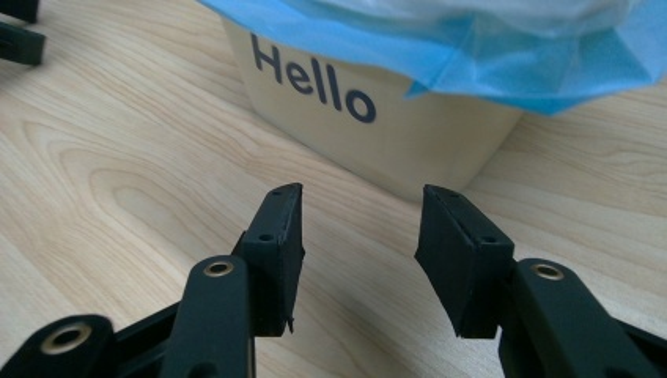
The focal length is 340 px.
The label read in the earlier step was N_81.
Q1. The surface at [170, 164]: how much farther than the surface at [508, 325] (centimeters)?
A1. 11.4 cm.

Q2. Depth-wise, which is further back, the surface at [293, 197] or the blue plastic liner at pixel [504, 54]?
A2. The surface at [293, 197].

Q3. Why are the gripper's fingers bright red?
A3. The gripper's fingers are not red; they are black.

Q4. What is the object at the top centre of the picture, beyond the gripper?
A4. It is a cream container with a word printed on its side and a plastic liner over its rim.

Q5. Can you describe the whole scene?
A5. A black two-fingered gripper reaches in from the bottom of the view with its jaws open and nothing between them. Beyond it, a cream container marked "Hello" and lined with blue plastic stands on a light wood-grain surface. Part of another black object shows at the top left corner.

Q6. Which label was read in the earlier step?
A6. The label read in the earlier step was N_81.

